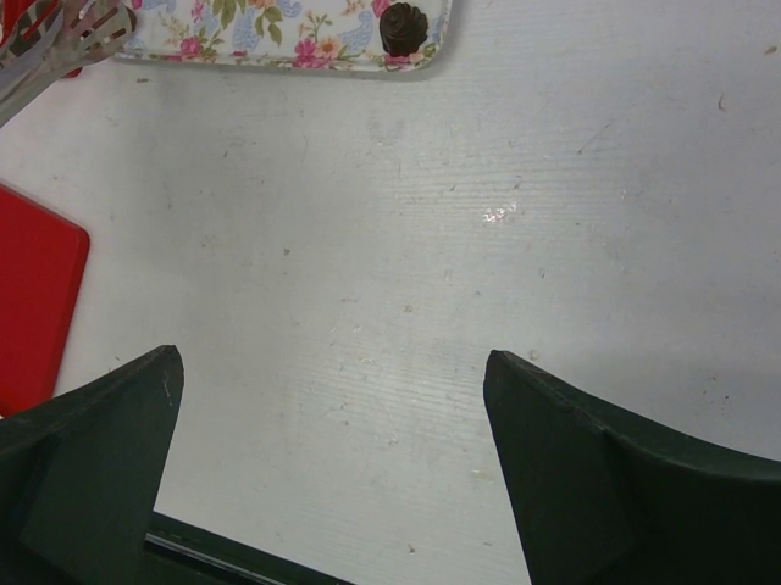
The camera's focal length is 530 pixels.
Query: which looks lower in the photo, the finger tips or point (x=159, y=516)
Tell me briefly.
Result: Point (x=159, y=516) is lower in the photo.
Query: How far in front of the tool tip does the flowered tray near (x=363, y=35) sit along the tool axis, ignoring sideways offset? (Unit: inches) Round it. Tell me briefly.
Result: 10 inches more.
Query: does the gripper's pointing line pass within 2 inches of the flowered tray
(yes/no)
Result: Yes.
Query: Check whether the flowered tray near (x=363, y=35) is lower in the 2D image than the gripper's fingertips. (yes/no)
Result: No.
